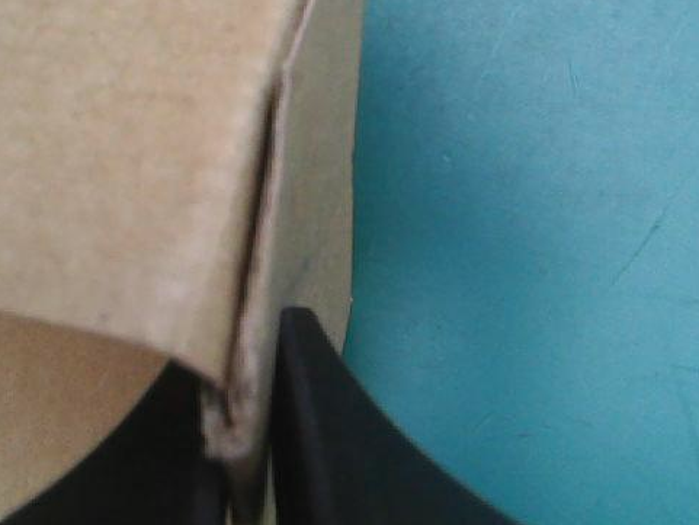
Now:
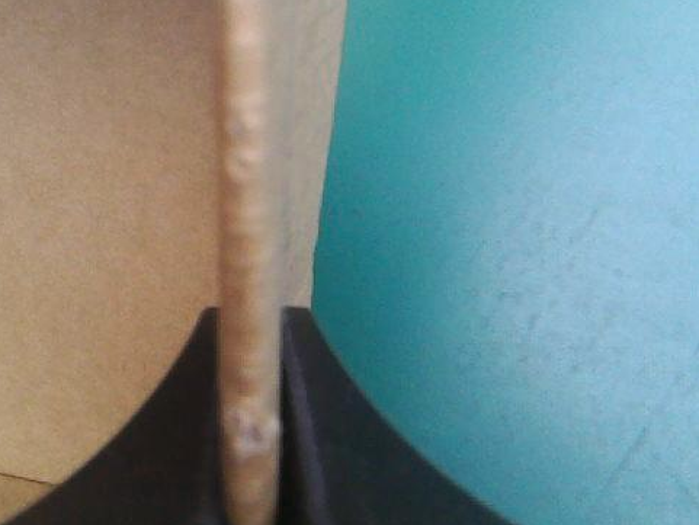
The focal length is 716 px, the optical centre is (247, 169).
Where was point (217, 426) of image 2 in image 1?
on the gripper
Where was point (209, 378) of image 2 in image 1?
on the gripper
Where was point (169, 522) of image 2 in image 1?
on the gripper
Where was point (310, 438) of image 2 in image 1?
on the gripper
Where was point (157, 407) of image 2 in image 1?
on the gripper
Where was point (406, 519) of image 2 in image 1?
on the gripper
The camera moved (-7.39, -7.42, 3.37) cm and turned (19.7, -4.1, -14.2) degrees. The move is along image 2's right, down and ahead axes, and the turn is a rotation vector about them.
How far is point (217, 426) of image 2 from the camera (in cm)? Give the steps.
In image 1: it moves with the camera, so can't triangulate
Depth: about 8.3 cm
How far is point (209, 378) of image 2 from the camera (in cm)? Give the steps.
In image 1: it moves with the camera, so can't triangulate
Depth: about 9.3 cm
